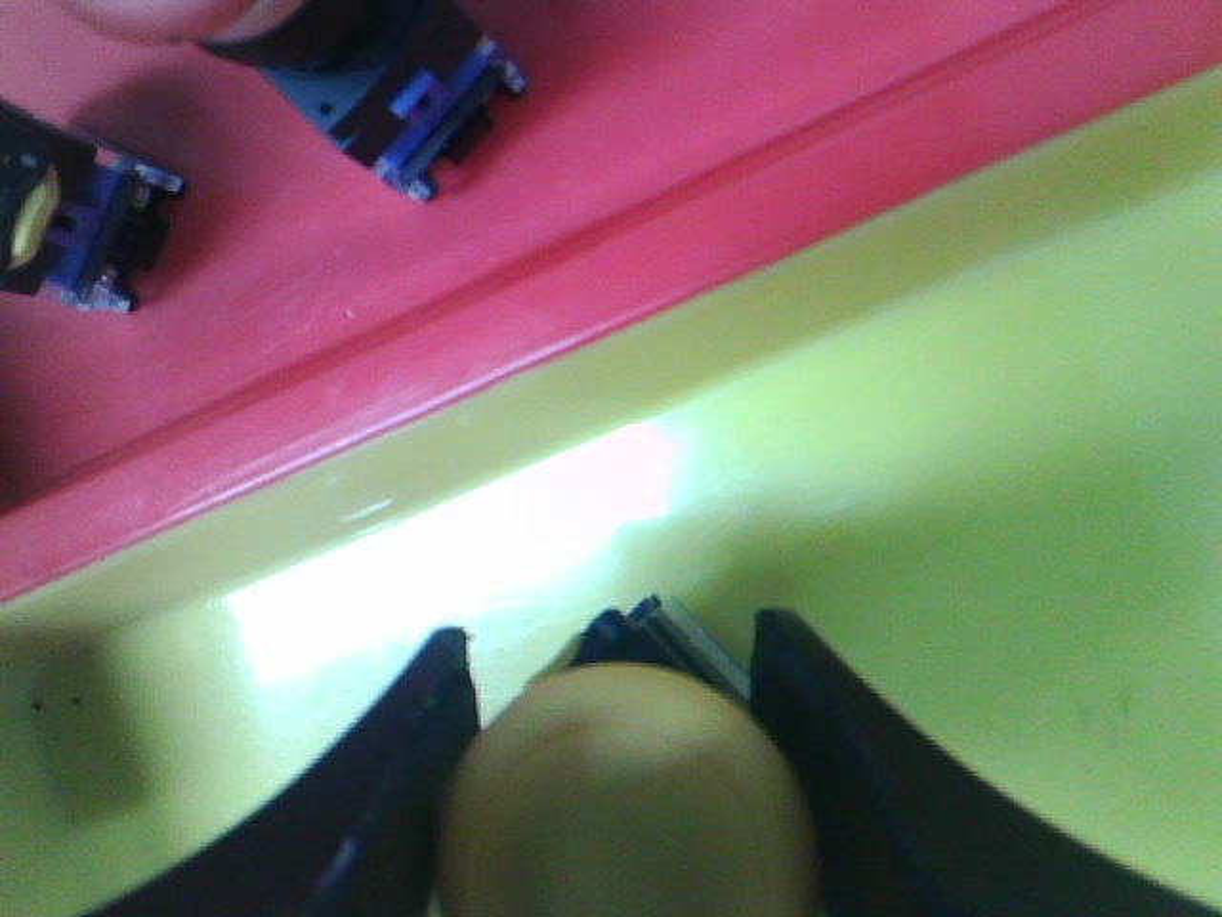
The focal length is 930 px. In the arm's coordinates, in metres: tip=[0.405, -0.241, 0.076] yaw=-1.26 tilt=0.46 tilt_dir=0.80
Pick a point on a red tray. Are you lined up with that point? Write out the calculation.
Red tray: at (690, 142)
Spot straight below the gripper: (622, 692)
Gap right in the image ≈ 0.004 m
Gap up in the image ≈ 0.088 m
Image right, in the arm's axes = (cos(yaw), sin(yaw)) = (cos(-1.26), sin(-1.26)) = (0.306, -0.952)
Image up, in the arm's axes = (-sin(yaw), cos(yaw)) = (0.952, 0.306)
Move = gap right · image right + gap up · image up = 0.004 · (0.306, -0.952) + 0.088 · (0.952, 0.306) = (0.085, 0.023) m
Target = tip + move = (0.405, -0.241) + (0.085, 0.023) = (0.490, -0.218) m
Distance to move = √(0.085² + 0.023²) = 0.088 m
Lined up (within 0.02 m)? 0.088 ≥ 0.02, so no
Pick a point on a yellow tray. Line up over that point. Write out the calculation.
Yellow tray: at (936, 434)
Spot straight below the gripper: (622, 692)
Gap right in the image ≈ 0.045 m
Gap up in the image ≈ 0.033 m
Image right, in the arm's axes = (cos(yaw), sin(yaw)) = (cos(-1.26), sin(-1.26)) = (0.306, -0.952)
Image up, in the arm's axes = (-sin(yaw), cos(yaw)) = (0.952, 0.306)
Move = gap right · image right + gap up · image up = 0.045 · (0.306, -0.952) + 0.033 · (0.952, 0.306) = (0.045, -0.033) m
Target = tip + move = (0.405, -0.241) + (0.045, -0.033) = (0.450, -0.274) m
Distance to move = √(0.045² + (-0.033)²) = 0.056 m
Already lined up (within 0.02 m)? 0.056 ≥ 0.02, so no
